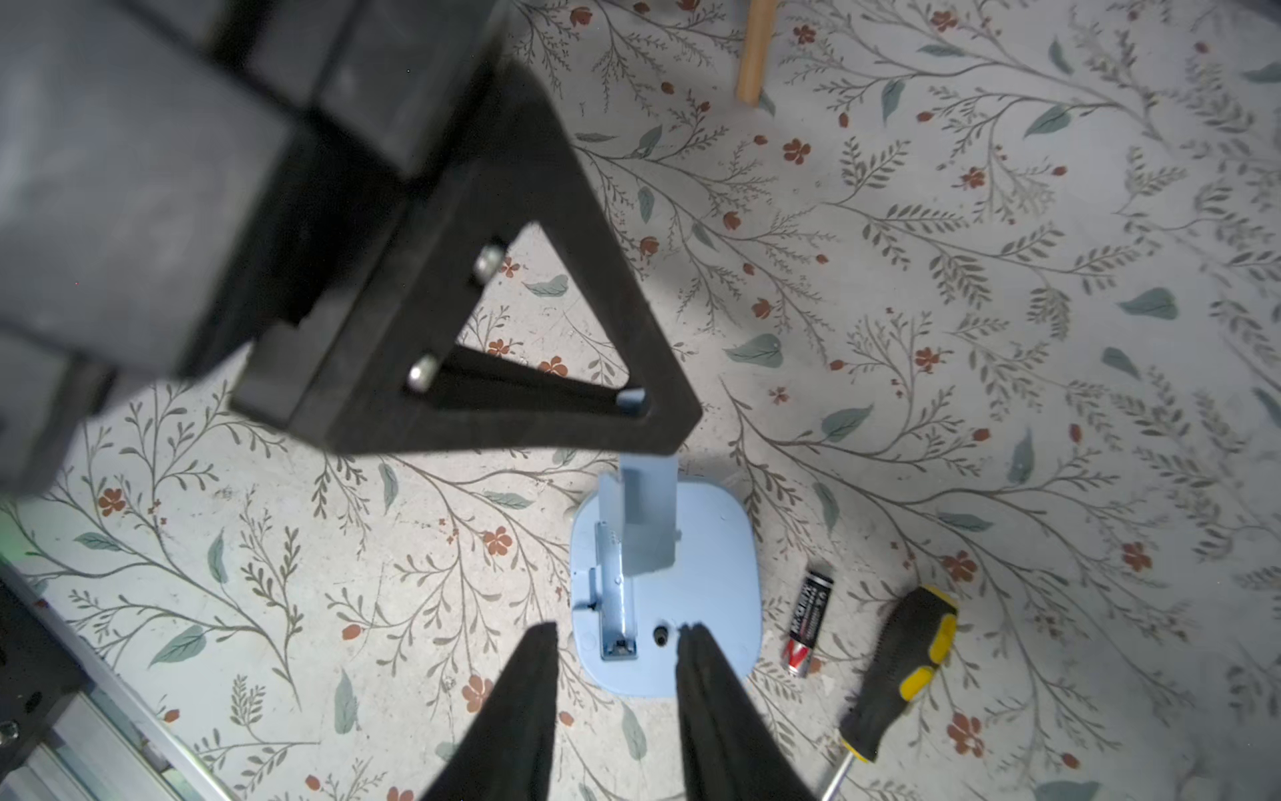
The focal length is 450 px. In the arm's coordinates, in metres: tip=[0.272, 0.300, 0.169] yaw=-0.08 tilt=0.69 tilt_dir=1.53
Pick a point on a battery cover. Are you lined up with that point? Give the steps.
Battery cover: at (649, 516)
Going straight down, the gripper lands at: (633, 559)
Offset right in the picture ~ 0.006 m
Offset up in the picture ~ 0.025 m
Picture right, in the arm's axes = (cos(yaw), sin(yaw)) = (cos(-0.08), sin(-0.08)) = (0.997, -0.080)
Picture up, in the arm's axes = (-sin(yaw), cos(yaw)) = (0.080, 0.997)
Move = offset right * picture right + offset up * picture up = 0.006 * (0.997, -0.080) + 0.025 * (0.080, 0.997) = (0.008, 0.024) m
Goal = tip + move = (0.272, 0.300) + (0.008, 0.024) = (0.280, 0.324) m
Length of the move = sqrt(0.008**2 + 0.024**2) = 0.025 m
Lined up (within 0.02 m)? 0.025 >= 0.02, so no
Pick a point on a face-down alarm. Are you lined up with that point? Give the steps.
Face-down alarm: at (714, 555)
Going straight down, the gripper lands at: (633, 559)
Offset right in the picture ~ 0.039 m
Offset up in the picture ~ 0.006 m
Picture right, in the arm's axes = (cos(yaw), sin(yaw)) = (cos(-0.08), sin(-0.08)) = (0.997, -0.080)
Picture up, in the arm's axes = (-sin(yaw), cos(yaw)) = (0.080, 0.997)
Move = offset right * picture right + offset up * picture up = 0.039 * (0.997, -0.080) + 0.006 * (0.080, 0.997) = (0.039, 0.003) m
Goal = tip + move = (0.272, 0.300) + (0.039, 0.003) = (0.311, 0.303) m
Length of the move = sqrt(0.039**2 + 0.003**2) = 0.039 m
Lined up (within 0.02 m)? 0.039 >= 0.02, so no
